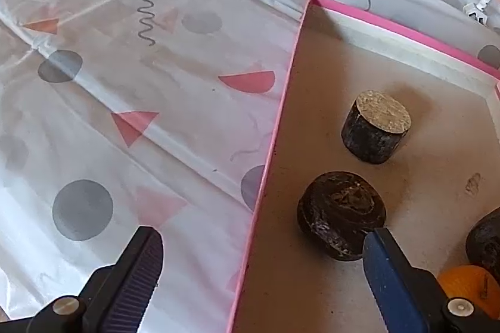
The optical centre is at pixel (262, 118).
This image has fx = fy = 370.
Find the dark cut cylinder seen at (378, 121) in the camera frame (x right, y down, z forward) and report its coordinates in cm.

(6.2, -0.7, 18.8)

